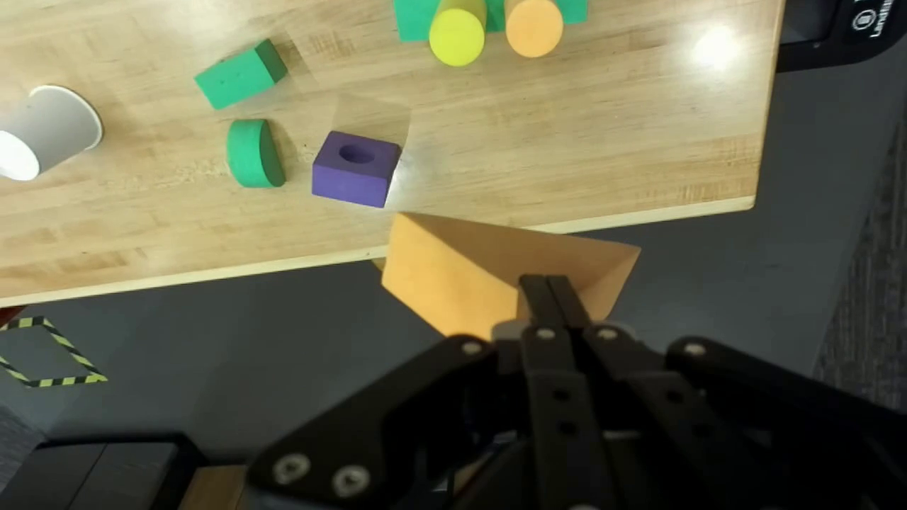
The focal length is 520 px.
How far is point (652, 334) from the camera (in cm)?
211.1
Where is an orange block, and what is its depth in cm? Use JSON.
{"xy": [458, 263], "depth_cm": 19.5}
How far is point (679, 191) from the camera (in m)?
0.584
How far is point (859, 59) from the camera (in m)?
0.934
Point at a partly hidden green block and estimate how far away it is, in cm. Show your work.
Location: (244, 75)
Endpoints: (205, 94), (280, 57)
Size in pixels = √((280 − 205)² + (94 − 57)²) = 84 px
Real size ≈ 8.2 cm
Distance = focal length × real size / size in pixels = 520 × 8.2 / 84 = 50.8 cm
